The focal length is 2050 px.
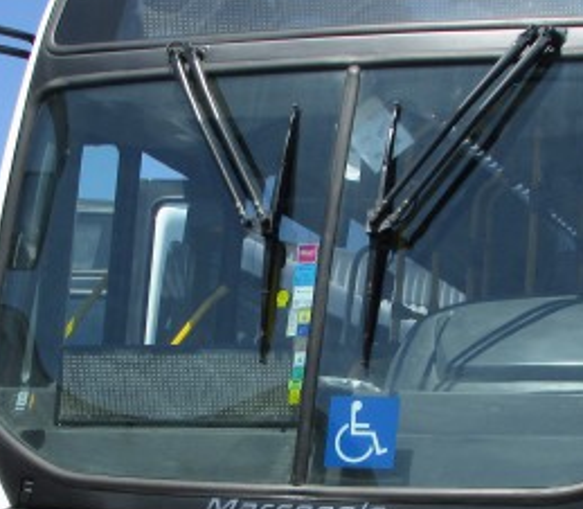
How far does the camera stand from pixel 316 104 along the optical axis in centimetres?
678

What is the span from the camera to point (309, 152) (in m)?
6.69

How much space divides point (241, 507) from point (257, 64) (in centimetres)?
158

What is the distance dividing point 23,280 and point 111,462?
0.87 meters

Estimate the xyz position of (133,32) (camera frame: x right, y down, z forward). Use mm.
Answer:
(-554, -778, 7285)

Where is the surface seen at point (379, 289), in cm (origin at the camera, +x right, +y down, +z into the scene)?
(27, 11, 638)

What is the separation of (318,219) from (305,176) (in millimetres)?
178

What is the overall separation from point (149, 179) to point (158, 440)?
1.01 meters

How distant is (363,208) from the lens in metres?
6.51

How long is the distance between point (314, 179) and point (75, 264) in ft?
3.12

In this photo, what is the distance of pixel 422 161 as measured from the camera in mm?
6518

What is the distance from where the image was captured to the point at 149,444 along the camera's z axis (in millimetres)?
6496

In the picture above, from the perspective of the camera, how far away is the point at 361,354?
6.35m

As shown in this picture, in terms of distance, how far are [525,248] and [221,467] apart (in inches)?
45.7

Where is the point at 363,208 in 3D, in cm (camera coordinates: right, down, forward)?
(23, -15, 651)

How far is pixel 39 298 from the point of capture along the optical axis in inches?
276

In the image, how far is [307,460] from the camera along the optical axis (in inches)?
245

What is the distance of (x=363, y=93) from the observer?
6726 mm
